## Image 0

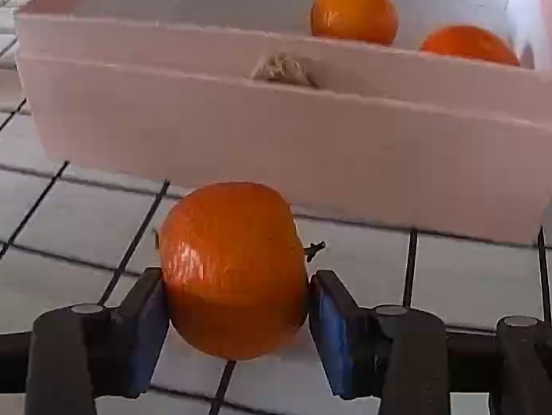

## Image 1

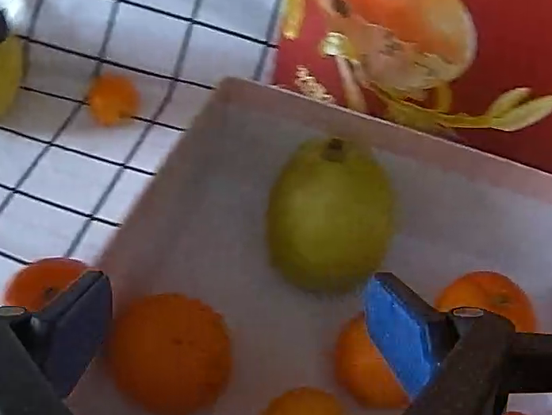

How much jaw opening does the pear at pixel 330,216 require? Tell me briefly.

Around 5.5 cm, I'd say.

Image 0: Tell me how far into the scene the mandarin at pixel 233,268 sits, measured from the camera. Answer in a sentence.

Its depth is about 11.7 cm.

